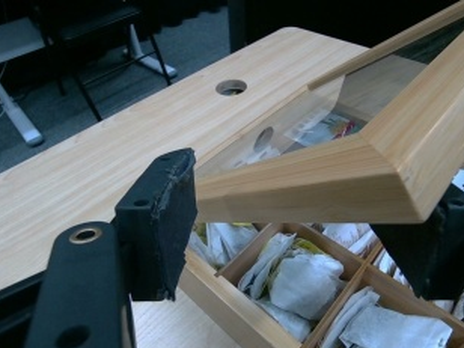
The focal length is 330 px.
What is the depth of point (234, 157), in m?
0.29
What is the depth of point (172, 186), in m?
0.09
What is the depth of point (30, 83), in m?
1.82
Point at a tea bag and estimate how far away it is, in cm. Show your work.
Location: (386, 335)
Endpoints: (346, 329), (446, 341)
Apparent span = √((446 − 346)² + (341 − 329)²) = 101 px
Physical span ≈ 5.4 cm
Distance from the camera = focal length × physical span / apparent span = 330 × 5.4 / 101 = 17.6 cm
